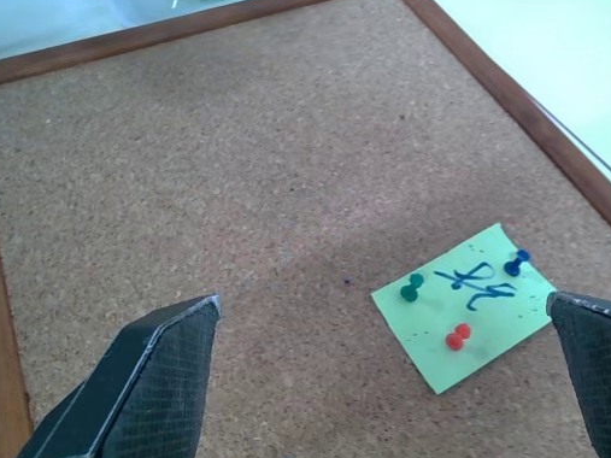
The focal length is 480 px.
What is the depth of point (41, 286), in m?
0.201
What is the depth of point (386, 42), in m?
0.292
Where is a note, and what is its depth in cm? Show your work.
Location: (465, 303)
Edge pixels: (438, 256), (501, 353)
Apparent span = sqrt((501 - 438)^2 + (353 - 256)^2) = 116 px
Real span: about 5.1 cm
Depth = focal length * real span / apparent span = 480 * 5.1 / 116 = 21.1 cm
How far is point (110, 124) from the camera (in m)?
0.249
